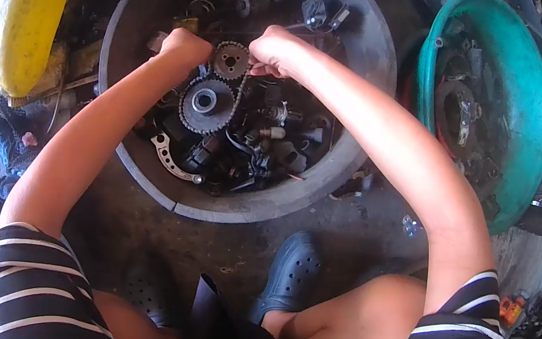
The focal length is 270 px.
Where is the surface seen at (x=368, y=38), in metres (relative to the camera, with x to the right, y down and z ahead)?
(0.179, -0.217, 0.398)

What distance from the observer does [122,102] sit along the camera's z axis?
0.679 feet

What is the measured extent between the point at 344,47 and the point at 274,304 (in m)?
0.508

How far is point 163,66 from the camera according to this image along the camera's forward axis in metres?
0.241

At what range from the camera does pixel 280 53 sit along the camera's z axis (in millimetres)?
265

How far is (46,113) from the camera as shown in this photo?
0.430m

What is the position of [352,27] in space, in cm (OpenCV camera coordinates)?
(16.4, -25.5, 42.9)

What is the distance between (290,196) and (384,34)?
11.77 inches

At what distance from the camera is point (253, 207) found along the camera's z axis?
0.363 m

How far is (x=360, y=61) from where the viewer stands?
0.436 metres

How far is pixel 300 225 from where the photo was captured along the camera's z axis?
565 mm

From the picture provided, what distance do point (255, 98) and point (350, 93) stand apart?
21.5 centimetres

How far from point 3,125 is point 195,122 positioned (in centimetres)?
47.3

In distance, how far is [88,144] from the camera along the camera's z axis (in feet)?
0.582

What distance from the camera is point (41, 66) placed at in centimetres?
33.2

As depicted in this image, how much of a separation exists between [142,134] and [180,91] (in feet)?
0.294

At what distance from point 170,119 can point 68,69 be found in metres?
0.294

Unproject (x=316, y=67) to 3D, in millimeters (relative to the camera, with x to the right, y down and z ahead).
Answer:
(48, -97, 243)
